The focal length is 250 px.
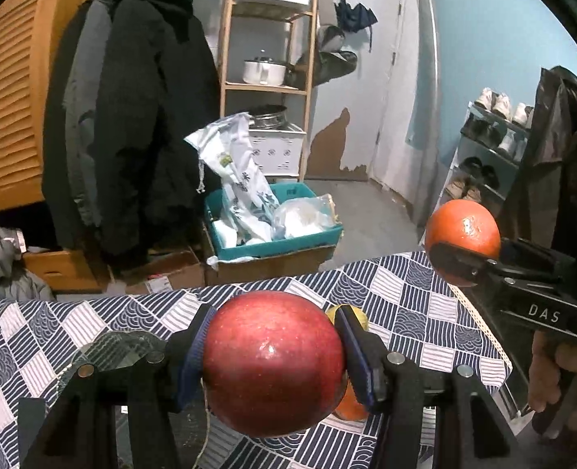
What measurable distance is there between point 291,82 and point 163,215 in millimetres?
687

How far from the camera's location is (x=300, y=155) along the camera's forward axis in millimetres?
843

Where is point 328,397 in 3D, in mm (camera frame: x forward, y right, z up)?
(79, 16, -61)

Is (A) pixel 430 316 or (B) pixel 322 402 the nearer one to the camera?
(B) pixel 322 402

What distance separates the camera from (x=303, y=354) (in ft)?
0.263

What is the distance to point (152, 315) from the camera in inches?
14.04

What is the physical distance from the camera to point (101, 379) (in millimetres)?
56

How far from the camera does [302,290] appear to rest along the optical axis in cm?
45.8

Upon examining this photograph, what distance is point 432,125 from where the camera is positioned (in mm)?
1304

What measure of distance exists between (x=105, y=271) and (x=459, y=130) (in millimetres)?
1965

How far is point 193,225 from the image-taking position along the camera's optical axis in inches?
27.41

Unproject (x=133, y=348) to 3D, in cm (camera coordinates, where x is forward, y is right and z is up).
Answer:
(30.6, -23.9, -17.8)

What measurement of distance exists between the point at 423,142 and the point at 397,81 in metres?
0.526

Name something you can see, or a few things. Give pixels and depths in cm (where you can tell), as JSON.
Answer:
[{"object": "blue-and-white patterned cloth", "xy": [417, 294], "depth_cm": 50.4}, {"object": "large red apple", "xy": [271, 359], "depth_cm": 7.7}, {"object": "wooden shelf", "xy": [267, 88], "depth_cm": 71.2}, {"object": "shoe rack", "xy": [491, 151]}, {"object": "glass plate", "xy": [120, 345]}, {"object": "teal bin", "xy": [271, 246], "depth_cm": 60.8}]

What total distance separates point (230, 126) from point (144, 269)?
1.803ft

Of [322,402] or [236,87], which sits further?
[236,87]

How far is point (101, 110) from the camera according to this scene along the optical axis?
381 mm

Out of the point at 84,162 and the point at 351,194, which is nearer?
the point at 84,162
